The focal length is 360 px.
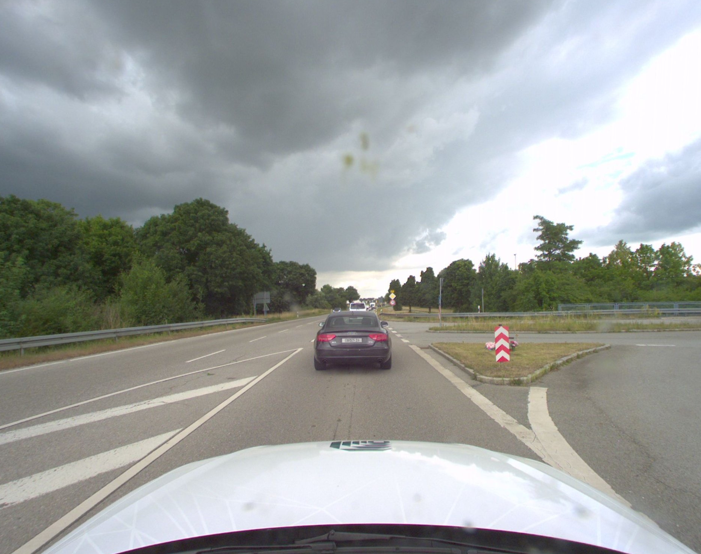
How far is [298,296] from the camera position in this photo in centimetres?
6694

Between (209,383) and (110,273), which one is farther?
(110,273)

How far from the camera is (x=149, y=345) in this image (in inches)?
597

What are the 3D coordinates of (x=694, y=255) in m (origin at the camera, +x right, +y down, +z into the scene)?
(45.27, -2.69, 47.79)

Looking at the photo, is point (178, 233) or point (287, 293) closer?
point (178, 233)

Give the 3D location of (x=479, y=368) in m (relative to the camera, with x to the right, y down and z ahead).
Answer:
(2.73, 1.92, 7.60)

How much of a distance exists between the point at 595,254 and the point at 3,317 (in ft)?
207

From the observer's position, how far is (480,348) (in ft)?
38.0

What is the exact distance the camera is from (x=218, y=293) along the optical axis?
3284 centimetres

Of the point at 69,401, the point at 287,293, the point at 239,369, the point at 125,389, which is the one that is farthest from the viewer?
the point at 287,293

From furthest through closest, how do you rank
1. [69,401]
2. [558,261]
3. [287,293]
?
[287,293] > [558,261] > [69,401]

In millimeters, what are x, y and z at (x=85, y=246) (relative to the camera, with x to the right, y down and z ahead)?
(-24893, -2689, 34918)

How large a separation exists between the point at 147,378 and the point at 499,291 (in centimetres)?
4177

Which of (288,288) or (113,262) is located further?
(288,288)

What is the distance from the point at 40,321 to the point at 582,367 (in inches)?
678

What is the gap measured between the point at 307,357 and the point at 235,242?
85.2ft

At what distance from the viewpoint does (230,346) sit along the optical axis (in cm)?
1409

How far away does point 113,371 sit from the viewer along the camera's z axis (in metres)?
8.88

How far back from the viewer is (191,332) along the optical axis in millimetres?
20621

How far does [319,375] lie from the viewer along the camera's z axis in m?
7.79

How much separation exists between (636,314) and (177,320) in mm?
33556

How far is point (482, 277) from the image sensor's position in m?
52.7

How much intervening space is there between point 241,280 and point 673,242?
55058 millimetres
